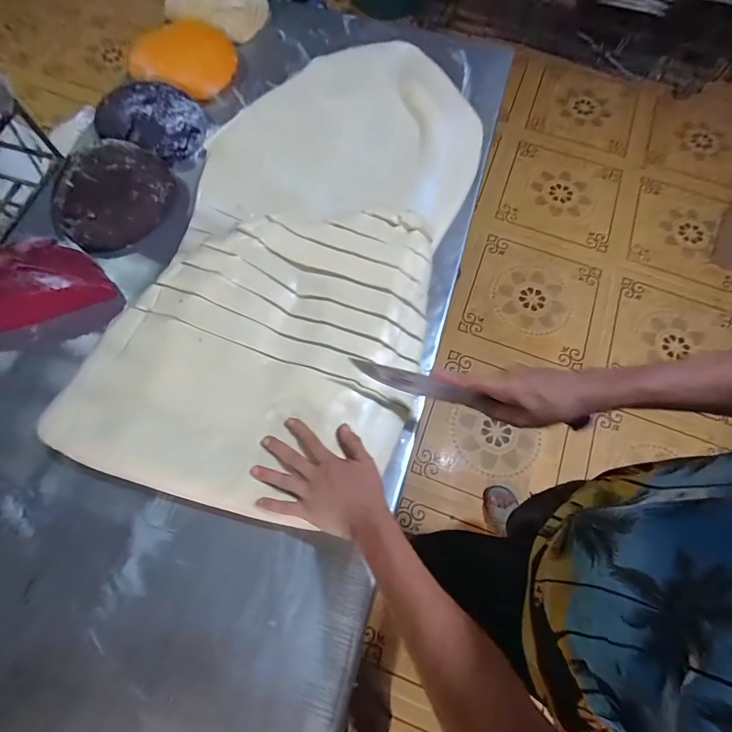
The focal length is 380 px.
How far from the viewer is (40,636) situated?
0.466 meters

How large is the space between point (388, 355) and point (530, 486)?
98.2 centimetres

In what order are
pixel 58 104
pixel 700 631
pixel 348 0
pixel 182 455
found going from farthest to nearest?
pixel 348 0, pixel 58 104, pixel 182 455, pixel 700 631

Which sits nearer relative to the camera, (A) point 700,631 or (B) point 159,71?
(A) point 700,631

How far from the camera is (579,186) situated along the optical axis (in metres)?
1.732

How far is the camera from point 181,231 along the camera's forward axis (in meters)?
0.711

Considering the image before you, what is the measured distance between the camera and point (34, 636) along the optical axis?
1.528ft

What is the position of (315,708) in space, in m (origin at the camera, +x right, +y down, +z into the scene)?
(-0.063, 0.428, 0.466)

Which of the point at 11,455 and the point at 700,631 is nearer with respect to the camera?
the point at 700,631

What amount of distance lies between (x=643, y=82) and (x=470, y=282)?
4.517ft

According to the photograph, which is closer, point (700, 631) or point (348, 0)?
point (700, 631)

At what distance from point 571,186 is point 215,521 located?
1.932m

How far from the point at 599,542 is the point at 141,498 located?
590mm

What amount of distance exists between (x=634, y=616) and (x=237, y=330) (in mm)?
577

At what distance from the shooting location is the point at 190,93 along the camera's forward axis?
793mm

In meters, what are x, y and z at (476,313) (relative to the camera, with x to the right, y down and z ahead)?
(0.442, -0.209, 1.543)

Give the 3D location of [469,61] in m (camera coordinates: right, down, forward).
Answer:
(0.221, -0.647, 0.837)

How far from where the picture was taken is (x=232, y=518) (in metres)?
0.538

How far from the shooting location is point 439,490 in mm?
1327

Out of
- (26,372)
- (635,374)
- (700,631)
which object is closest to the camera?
(700,631)

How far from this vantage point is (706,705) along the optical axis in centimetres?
22.6

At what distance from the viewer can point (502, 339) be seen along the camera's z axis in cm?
151.0

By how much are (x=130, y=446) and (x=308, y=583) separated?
31.7 cm
